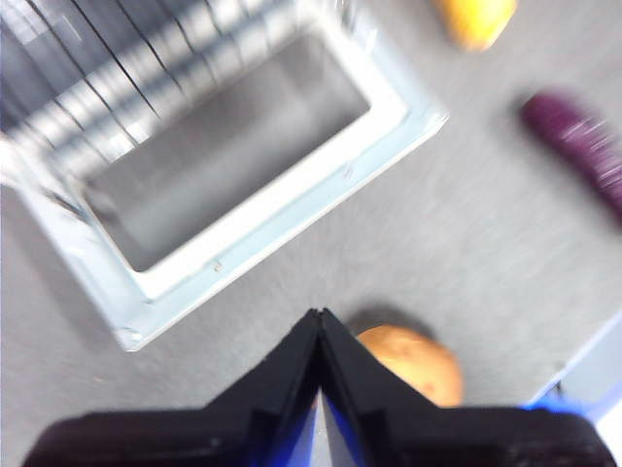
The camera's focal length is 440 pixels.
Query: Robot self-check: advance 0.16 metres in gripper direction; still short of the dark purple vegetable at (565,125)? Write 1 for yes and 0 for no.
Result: 1
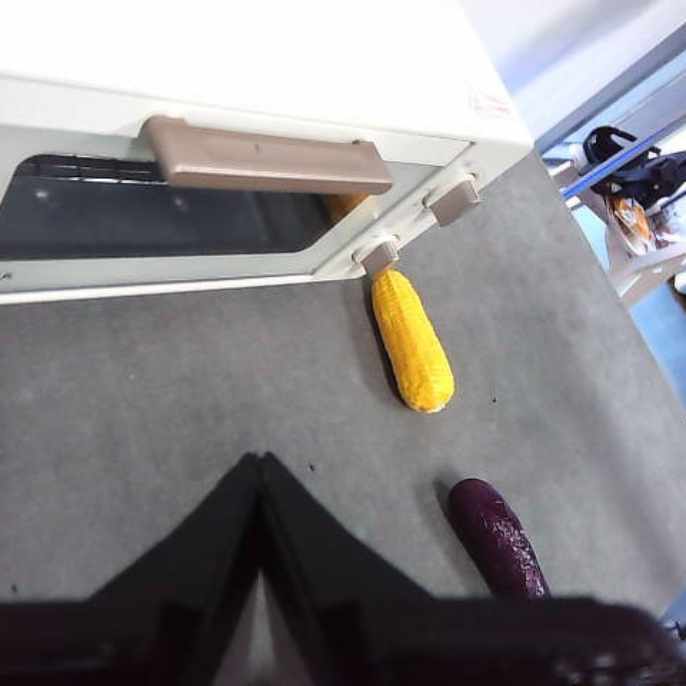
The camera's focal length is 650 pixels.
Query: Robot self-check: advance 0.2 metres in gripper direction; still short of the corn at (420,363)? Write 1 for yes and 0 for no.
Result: 1
